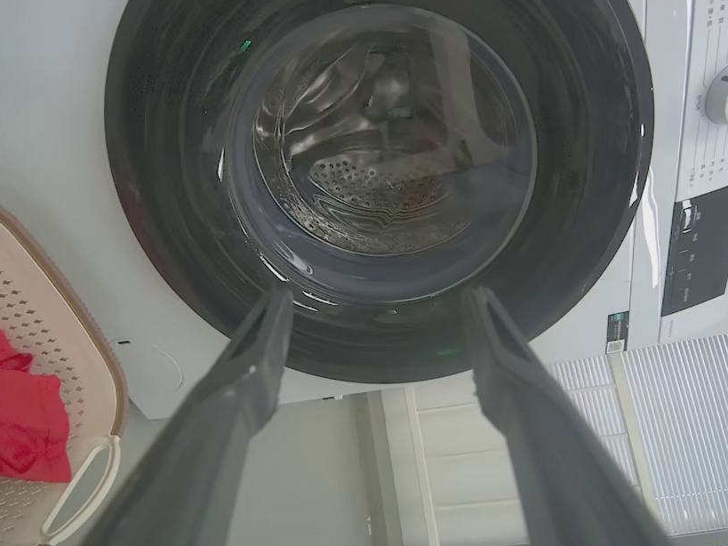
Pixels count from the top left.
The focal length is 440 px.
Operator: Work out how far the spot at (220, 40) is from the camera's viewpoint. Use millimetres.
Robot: 371 millimetres
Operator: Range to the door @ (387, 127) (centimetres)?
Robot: 45.7 centimetres
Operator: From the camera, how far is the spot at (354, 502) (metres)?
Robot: 1.620 metres
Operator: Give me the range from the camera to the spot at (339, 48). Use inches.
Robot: 16.1 inches
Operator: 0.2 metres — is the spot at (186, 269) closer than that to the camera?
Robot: No
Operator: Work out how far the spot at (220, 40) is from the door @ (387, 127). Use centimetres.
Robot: 17.5 centimetres
